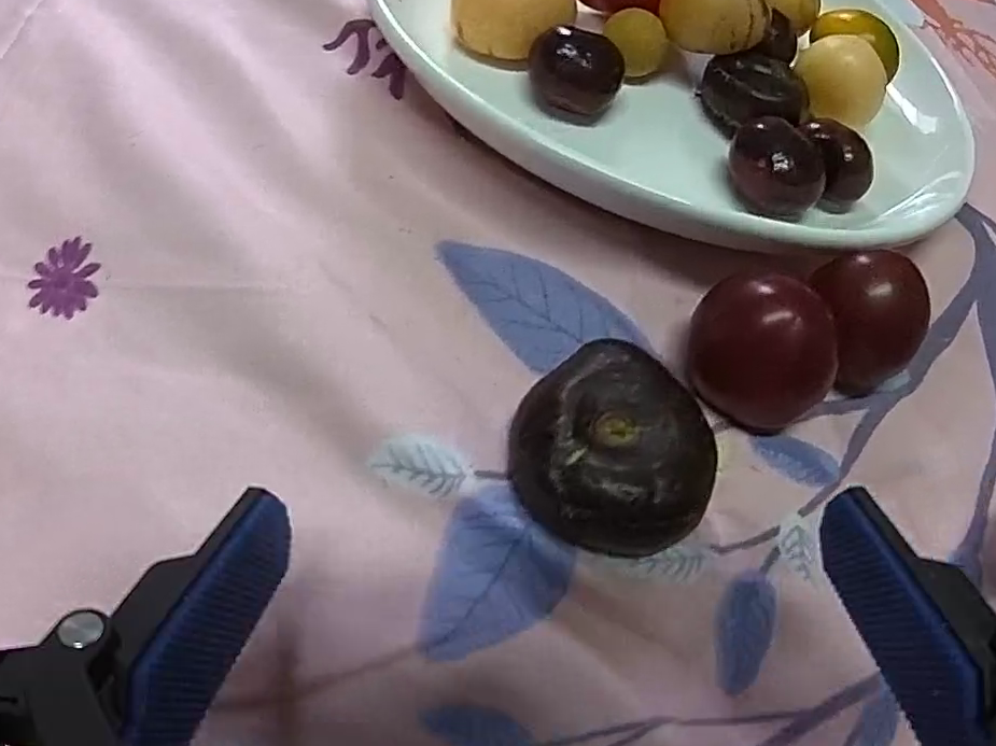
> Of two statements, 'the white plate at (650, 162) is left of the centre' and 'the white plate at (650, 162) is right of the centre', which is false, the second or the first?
The first.
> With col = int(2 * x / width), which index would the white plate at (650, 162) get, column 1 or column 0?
Column 1.
